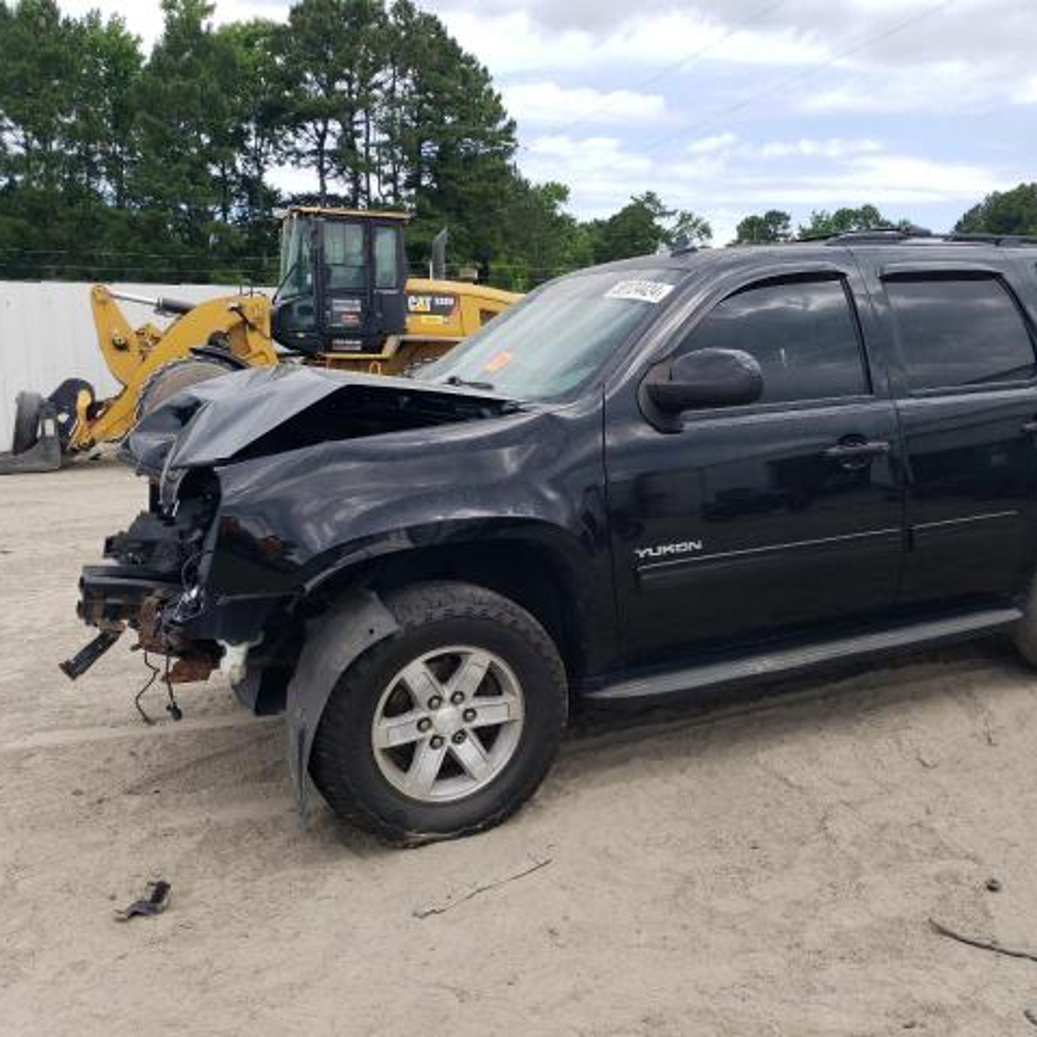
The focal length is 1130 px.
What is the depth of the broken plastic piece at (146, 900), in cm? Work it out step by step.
Opposite edges: (119, 922), (165, 879)
True size ≈ 18.8 cm
Apparent size = √((165 − 119)² + (922 − 879)²) = 63 px
Depth = focal length × true size ÷ apparent size = 1130 × 18.8 ÷ 63 = 337.2 cm
